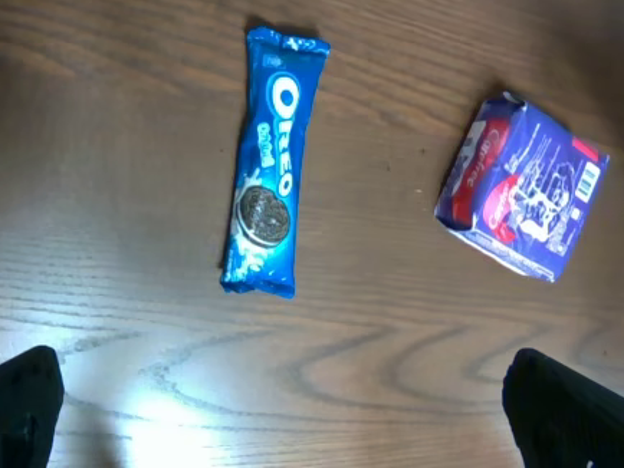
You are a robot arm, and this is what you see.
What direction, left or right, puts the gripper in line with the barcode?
right
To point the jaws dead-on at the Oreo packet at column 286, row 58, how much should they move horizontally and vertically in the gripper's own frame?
0.5 centimetres to the right / 2.2 centimetres up
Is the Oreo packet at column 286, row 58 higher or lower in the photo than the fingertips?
higher
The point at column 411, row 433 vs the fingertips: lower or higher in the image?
lower
